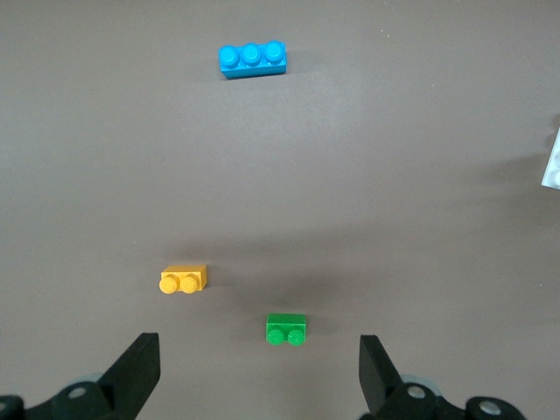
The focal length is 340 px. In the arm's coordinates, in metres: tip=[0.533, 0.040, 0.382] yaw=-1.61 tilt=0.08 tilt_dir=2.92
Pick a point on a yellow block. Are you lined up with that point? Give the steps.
Yellow block: at (187, 279)
Spot straight below the gripper: (279, 211)
Error right in the image: about -0.141 m
Error up in the image: about -0.093 m
Image right, in the arm's axes = (cos(yaw), sin(yaw)) = (cos(-1.61), sin(-1.61)) = (-0.039, -0.999)
Image up, in the arm's axes = (-sin(yaw), cos(yaw)) = (0.999, -0.039)
Move = error right * image right + error up * image up = -0.141 * (-0.039, -0.999) + (-0.093) * (0.999, -0.039) = (-0.087, 0.144) m
Goal = tip + move = (0.533, 0.040) + (-0.087, 0.144) = (0.446, 0.184) m
Length of the move = sqrt((-0.087)^2 + 0.144^2) = 0.168 m
Lined up (within 0.02 m)? 0.168 >= 0.02, so no
